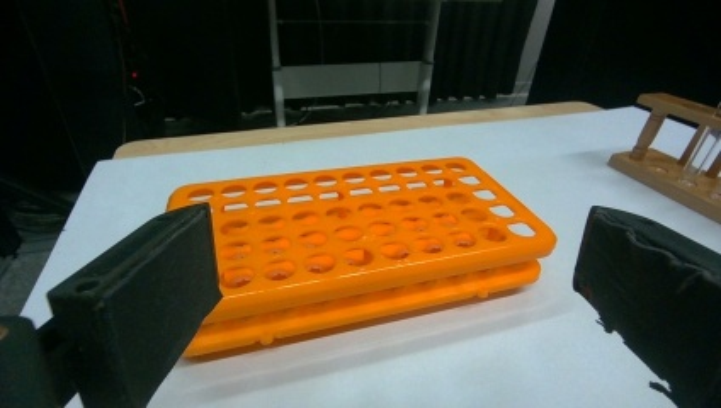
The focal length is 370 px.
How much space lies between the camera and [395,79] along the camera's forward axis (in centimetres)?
187.7

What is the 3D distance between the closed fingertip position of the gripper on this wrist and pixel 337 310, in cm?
11.6

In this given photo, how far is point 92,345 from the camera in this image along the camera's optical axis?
0.056 m

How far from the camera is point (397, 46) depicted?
2.148 metres

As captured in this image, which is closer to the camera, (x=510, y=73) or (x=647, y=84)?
(x=647, y=84)

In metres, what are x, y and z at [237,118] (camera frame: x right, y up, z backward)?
(-0.558, 0.392, -1.666)

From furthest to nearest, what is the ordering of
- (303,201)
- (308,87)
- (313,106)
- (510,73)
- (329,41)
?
(510,73)
(313,106)
(329,41)
(308,87)
(303,201)

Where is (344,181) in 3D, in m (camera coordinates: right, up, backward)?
(-0.013, 0.019, -0.288)

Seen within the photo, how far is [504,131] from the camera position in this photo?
1.685ft

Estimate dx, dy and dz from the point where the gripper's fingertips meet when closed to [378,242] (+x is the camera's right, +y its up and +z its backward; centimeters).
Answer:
(0.1, -1.6, -11.4)

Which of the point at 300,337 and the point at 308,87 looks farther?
the point at 308,87

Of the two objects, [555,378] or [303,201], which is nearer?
[555,378]

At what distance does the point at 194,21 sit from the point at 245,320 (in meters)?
1.667

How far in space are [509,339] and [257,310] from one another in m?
0.153

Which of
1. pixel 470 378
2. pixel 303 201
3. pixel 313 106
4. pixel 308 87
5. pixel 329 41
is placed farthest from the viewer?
pixel 313 106

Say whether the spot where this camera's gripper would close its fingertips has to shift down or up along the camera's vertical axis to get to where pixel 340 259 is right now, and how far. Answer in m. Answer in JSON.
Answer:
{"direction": "down", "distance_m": 0.024}

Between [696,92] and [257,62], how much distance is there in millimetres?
1906

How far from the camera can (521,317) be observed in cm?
24.3

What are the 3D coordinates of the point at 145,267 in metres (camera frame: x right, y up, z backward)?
(-0.037, -0.011, -0.064)

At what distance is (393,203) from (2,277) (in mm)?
1374

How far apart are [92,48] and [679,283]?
146.0cm

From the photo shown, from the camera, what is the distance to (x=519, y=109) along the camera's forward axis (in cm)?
65.5

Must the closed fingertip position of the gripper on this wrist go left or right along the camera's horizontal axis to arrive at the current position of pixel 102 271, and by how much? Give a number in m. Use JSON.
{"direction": "left", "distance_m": 0.052}

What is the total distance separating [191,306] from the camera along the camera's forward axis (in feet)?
0.251

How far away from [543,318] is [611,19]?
1339mm

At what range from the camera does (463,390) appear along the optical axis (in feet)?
0.656

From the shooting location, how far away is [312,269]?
0.214 m
